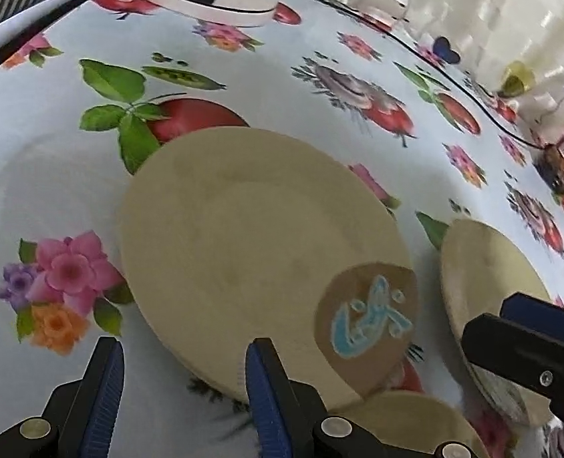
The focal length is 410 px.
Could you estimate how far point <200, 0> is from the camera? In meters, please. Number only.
0.303

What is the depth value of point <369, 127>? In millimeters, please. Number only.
316

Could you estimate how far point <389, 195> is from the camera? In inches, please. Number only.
10.8

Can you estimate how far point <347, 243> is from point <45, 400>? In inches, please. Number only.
6.3

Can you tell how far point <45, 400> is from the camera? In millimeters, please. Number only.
121

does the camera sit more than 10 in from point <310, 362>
Nope

